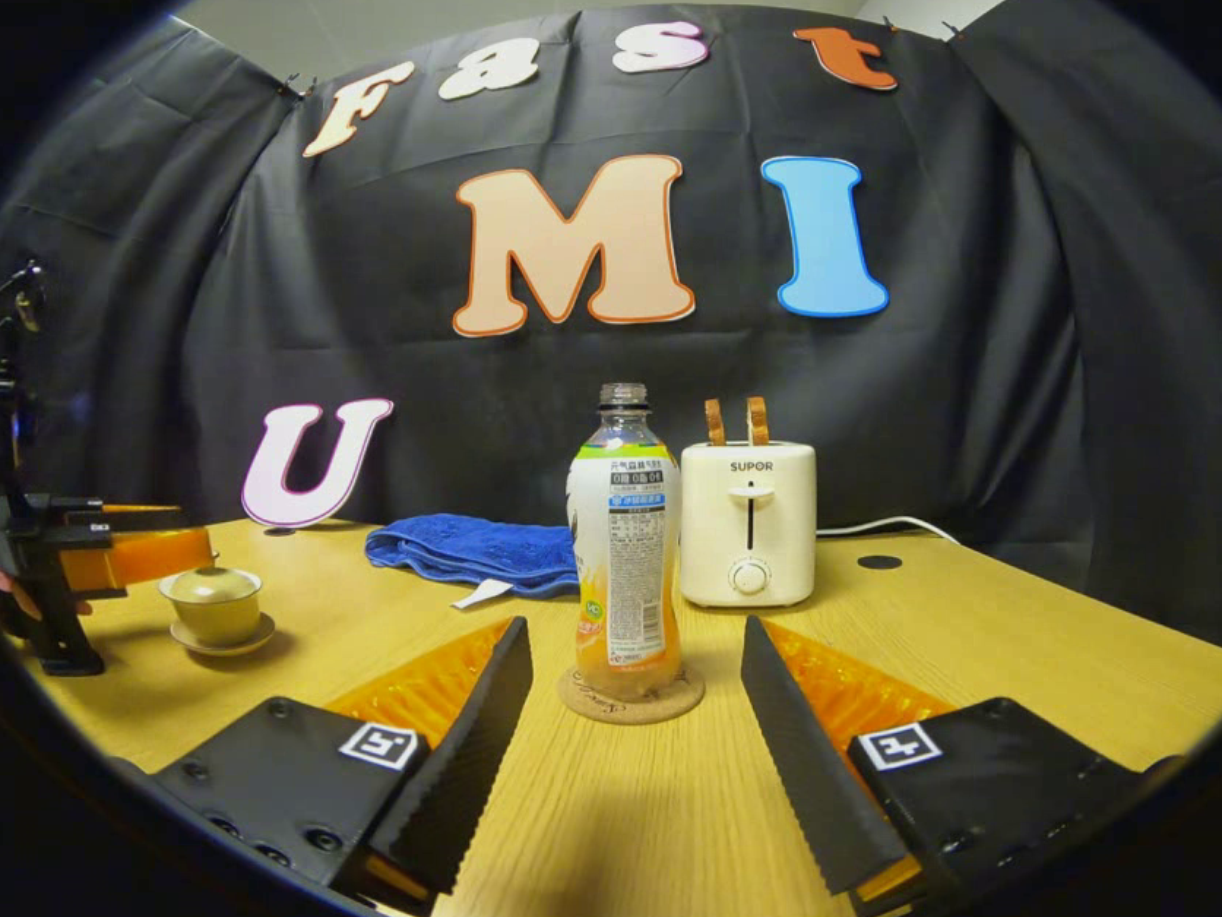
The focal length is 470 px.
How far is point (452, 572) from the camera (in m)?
0.49
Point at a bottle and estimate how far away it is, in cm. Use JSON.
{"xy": [623, 473], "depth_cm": 24.5}
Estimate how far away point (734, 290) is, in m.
0.70
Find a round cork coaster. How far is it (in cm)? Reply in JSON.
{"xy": [668, 702], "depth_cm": 25.4}
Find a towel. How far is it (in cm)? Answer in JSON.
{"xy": [461, 549], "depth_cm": 53.2}
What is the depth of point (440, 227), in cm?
77.0
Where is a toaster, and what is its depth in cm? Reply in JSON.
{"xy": [746, 483], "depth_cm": 40.6}
